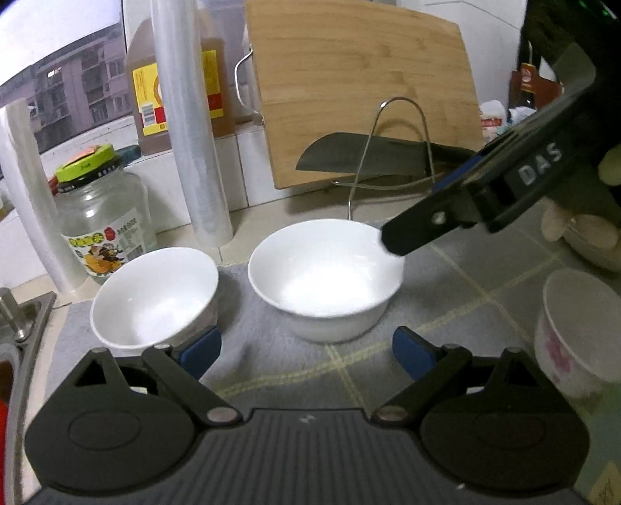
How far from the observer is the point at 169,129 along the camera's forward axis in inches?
9.69

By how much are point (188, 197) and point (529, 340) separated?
14.08 inches

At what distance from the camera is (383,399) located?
16.5 cm

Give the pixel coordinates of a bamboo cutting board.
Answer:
(361,89)

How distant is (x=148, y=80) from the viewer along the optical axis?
10.49 inches

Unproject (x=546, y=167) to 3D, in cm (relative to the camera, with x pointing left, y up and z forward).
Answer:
(-7.7, 2.9, 6.5)

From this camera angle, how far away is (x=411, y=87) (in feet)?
1.06

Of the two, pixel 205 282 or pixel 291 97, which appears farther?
pixel 291 97

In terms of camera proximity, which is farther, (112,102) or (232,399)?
(112,102)

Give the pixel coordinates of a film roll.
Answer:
(190, 128)

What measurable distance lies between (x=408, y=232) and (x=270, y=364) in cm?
13.0

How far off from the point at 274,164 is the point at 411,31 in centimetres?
29.2

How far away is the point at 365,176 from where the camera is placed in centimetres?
35.9

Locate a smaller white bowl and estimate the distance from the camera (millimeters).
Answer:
(155,299), 230 millimeters

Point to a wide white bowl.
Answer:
[326, 272]

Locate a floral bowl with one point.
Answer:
(578, 330)

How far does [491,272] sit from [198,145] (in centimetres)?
32.5

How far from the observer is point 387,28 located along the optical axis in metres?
0.29

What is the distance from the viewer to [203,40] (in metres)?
0.27

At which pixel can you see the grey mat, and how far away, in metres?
[466, 295], 0.233 metres

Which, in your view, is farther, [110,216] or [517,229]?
[517,229]

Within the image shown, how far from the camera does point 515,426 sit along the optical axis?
4.3 centimetres

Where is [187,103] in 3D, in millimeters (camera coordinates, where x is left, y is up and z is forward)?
(115, 150, 233)
